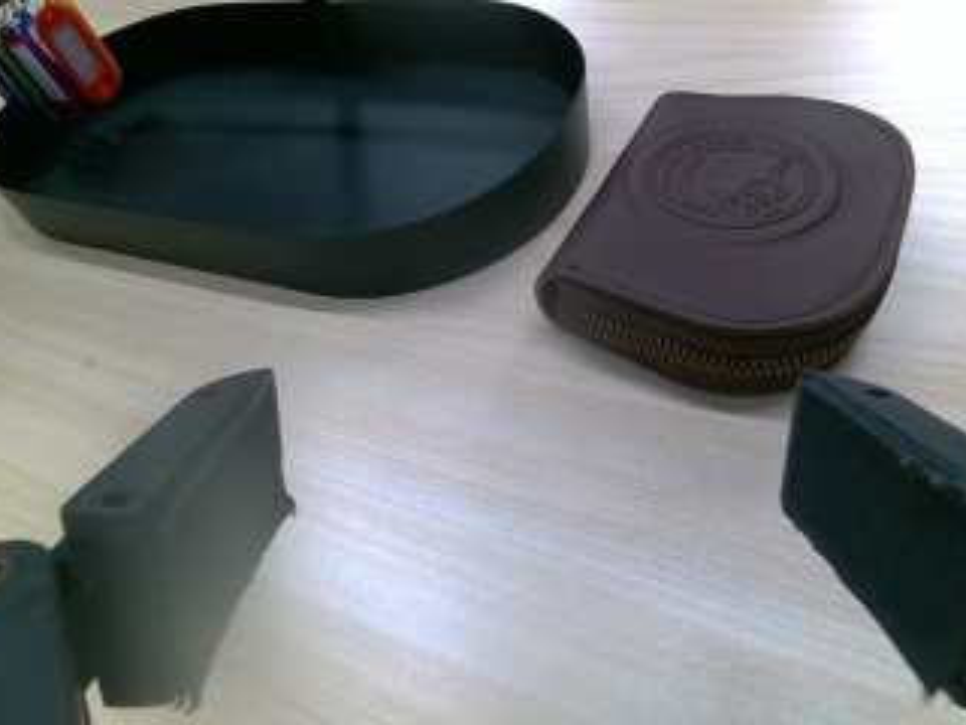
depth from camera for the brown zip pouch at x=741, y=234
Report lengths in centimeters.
approx. 17.7 centimeters
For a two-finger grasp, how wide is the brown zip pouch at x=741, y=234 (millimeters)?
approx. 84 millimeters
